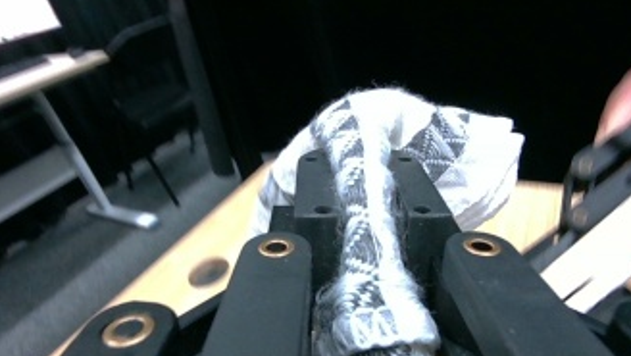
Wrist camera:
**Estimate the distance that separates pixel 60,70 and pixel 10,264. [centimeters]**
About 95.9 centimeters apart.

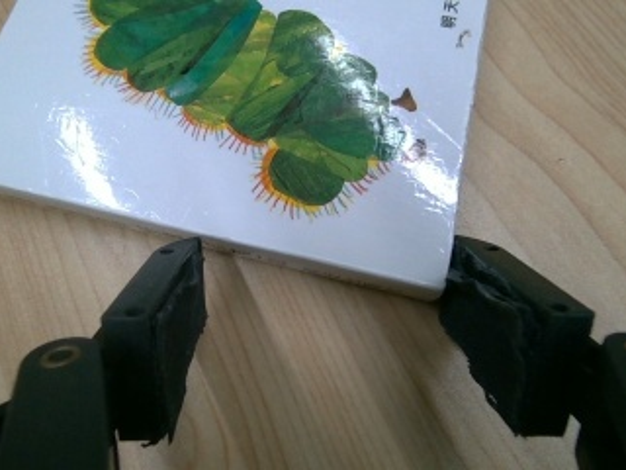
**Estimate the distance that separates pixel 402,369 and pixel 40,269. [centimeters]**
About 9.8 centimeters apart.

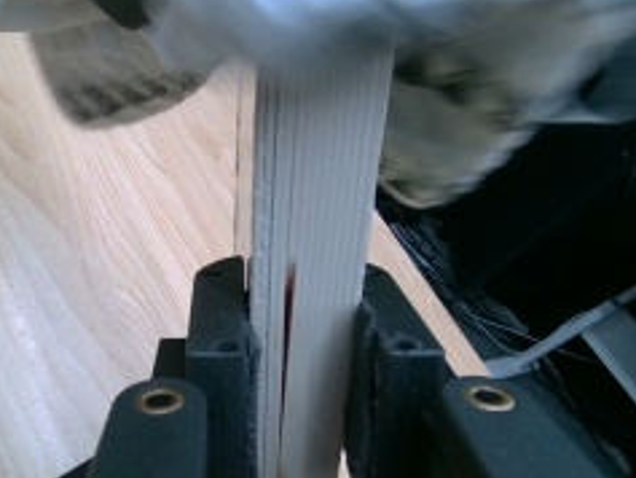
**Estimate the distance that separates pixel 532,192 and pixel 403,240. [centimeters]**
About 41.6 centimeters apart.

